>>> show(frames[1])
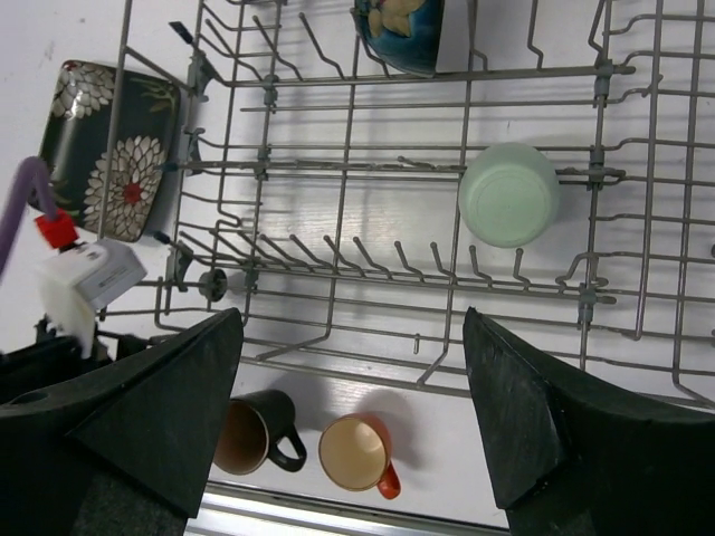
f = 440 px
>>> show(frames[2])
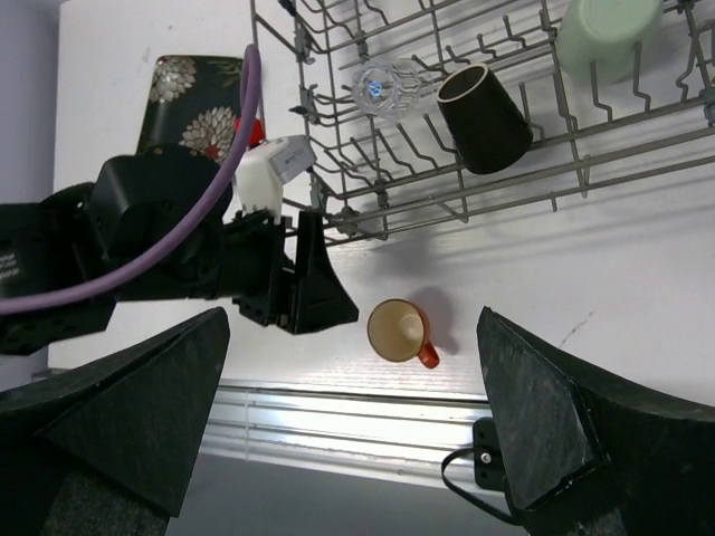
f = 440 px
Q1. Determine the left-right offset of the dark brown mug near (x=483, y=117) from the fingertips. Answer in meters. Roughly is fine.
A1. right 0.10 m

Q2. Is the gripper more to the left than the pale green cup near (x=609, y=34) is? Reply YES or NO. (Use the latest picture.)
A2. YES

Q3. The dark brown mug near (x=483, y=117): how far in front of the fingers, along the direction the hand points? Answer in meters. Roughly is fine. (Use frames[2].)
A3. 0.25 m

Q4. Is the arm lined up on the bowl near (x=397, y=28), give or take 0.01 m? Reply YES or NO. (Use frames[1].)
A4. NO

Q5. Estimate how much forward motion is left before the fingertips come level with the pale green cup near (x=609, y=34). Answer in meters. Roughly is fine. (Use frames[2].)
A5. 0.25 m

